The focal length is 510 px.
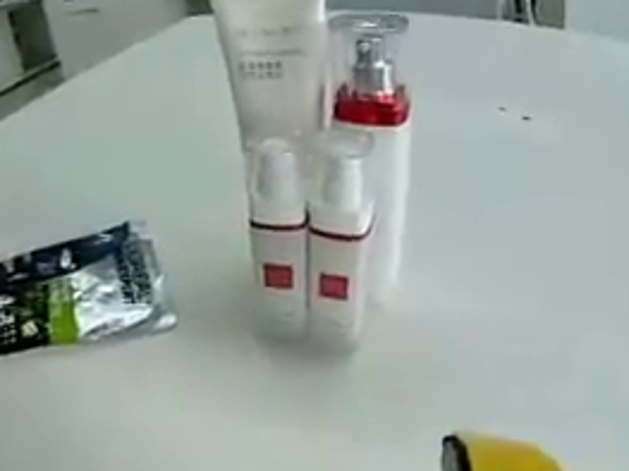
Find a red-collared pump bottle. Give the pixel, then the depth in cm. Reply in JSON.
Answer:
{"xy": [371, 123], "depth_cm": 23.9}

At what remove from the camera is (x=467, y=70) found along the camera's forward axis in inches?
26.93

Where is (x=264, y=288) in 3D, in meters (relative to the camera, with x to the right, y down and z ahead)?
(-0.026, 0.027, 0.261)

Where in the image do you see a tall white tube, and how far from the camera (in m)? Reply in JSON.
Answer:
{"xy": [269, 58], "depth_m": 0.244}

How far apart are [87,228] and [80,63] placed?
2816mm

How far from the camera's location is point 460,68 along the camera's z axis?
0.687m

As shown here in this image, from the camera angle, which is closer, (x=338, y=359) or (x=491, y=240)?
(x=338, y=359)

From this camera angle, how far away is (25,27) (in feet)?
9.877

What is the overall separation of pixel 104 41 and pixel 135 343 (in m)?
2.799

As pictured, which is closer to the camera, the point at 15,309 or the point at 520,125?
the point at 15,309

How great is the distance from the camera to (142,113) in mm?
588

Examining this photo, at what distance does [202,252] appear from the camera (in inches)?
13.94

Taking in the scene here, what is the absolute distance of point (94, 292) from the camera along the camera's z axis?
31.1 cm

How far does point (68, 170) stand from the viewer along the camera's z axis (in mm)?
470

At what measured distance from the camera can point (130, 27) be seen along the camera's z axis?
2488 mm

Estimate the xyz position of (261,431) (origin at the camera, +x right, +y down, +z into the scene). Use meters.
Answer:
(-0.022, 0.096, 0.235)

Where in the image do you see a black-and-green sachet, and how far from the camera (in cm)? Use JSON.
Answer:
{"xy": [53, 297], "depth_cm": 30.9}

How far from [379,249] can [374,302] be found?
4.0cm

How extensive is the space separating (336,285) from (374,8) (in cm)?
108.2

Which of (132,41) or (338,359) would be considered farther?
(132,41)
